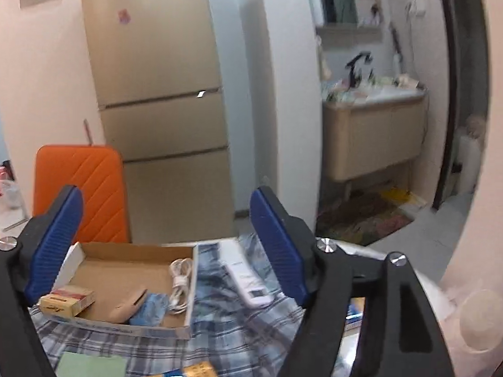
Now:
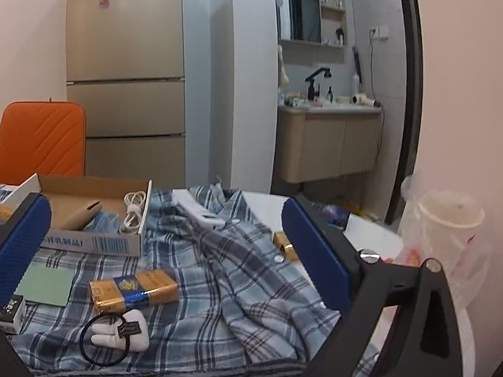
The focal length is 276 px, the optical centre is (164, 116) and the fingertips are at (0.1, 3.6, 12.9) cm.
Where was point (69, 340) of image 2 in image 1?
out of view
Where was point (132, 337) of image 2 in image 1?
out of view
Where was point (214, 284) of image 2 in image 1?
[258, 369]
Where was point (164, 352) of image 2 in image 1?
out of view
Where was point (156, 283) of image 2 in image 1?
out of view
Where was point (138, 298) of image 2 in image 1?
out of view
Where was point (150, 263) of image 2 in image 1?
[197, 349]
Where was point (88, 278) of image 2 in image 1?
[140, 368]
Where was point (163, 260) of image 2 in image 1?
[210, 343]
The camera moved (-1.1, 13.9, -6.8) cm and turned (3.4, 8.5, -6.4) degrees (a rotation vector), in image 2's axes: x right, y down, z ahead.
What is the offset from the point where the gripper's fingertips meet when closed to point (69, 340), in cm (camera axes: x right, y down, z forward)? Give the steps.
Same point in image 1: out of view, so can't triangulate
Estimated depth ≈ 17.8 cm
Right of the camera ≈ -8.6 cm
Down from the camera ≈ 20.4 cm
Offset = (right, down, depth) - fingertips = (-8.6, 20.4, 17.8) - (0.1, 3.6, 12.9) = (-8.7, 16.8, 4.9) cm
Between the fingers? no
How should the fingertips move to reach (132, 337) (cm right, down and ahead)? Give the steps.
Same point in image 1: out of view, so can't triangulate
Estimated depth ≈ 17.6 cm
Right of the camera ≈ -2.6 cm
Down from the camera ≈ 18.6 cm
Offset = (right, down, depth) - fingertips = (-2.6, 18.6, 17.6) - (0.1, 3.6, 12.9) = (-2.7, 15.0, 4.7) cm
Between the fingers? no
